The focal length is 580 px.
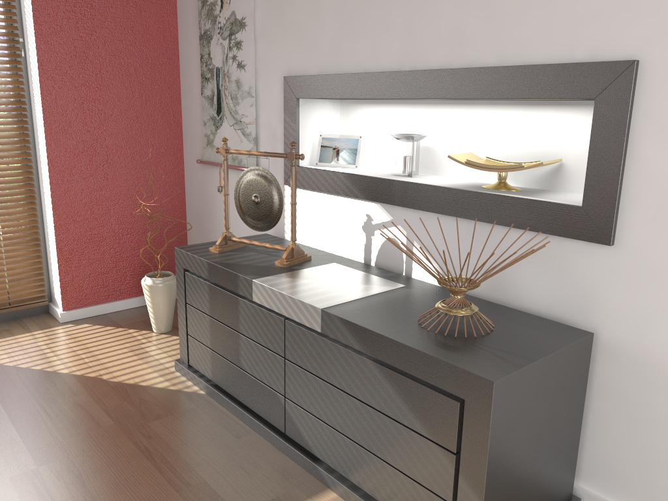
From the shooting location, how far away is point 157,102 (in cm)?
346

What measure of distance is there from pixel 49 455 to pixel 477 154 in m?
1.95

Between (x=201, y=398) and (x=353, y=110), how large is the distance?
4.91ft

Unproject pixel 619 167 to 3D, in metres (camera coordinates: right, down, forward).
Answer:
(0.79, -0.23, 1.61)

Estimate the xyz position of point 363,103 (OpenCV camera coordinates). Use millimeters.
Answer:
(139, -690, 2715)

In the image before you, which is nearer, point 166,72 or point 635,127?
point 635,127

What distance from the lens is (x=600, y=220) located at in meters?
1.67

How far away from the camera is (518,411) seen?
1481 mm

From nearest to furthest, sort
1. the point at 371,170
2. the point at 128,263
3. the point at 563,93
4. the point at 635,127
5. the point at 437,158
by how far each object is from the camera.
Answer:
the point at 635,127 → the point at 563,93 → the point at 437,158 → the point at 371,170 → the point at 128,263

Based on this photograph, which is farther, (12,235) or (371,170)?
(12,235)

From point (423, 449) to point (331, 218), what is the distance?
1271 mm

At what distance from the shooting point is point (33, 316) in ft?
11.2

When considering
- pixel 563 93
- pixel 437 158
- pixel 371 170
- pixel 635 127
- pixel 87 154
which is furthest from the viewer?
pixel 87 154

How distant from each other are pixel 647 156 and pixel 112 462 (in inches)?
77.8

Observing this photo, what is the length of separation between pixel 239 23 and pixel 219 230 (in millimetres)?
1163

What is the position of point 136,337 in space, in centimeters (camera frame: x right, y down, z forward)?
(-108, 47, 314)

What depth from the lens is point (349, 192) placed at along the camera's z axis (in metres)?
2.48

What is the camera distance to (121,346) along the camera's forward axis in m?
3.02

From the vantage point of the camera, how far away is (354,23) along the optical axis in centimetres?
234

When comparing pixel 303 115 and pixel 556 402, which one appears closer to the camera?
pixel 556 402

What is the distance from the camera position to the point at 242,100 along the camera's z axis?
3.01 metres

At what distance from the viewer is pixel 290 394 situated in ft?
6.77

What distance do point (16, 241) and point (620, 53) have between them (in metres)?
3.13
